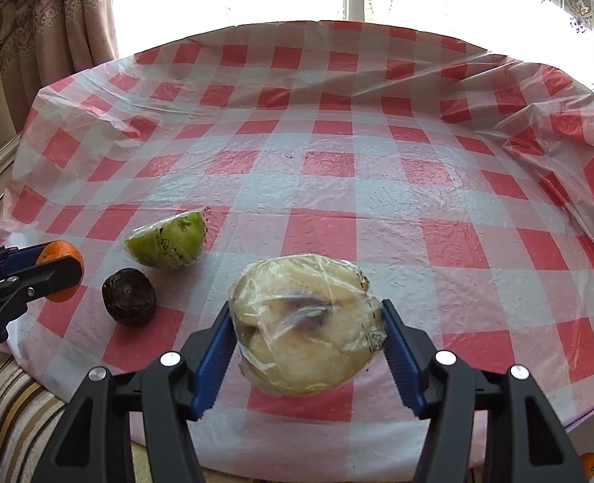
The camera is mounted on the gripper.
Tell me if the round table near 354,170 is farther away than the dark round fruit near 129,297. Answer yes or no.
yes

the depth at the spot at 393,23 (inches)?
about 17.1 in

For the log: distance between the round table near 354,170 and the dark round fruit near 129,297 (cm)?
about 24.4 cm

